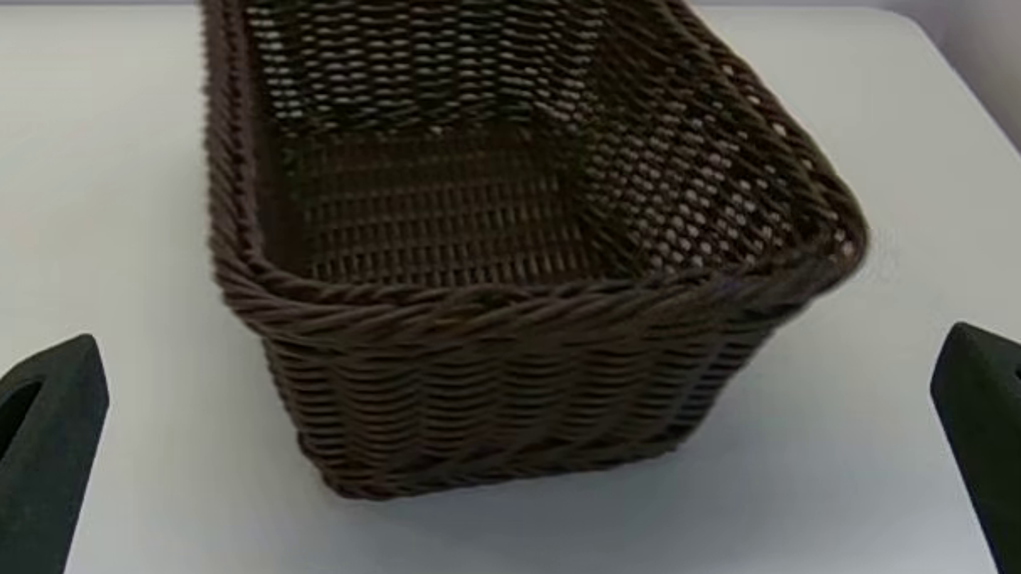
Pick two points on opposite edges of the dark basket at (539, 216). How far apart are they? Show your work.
Real size ≈ 19.2 cm
Edge pixels: (211, 234), (817, 151)
Size in pixels = √((817 − 211)² + (234 − 151)²) = 612 px
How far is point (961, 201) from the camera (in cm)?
50.5
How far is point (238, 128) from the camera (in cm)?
36.2
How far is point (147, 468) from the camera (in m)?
0.377
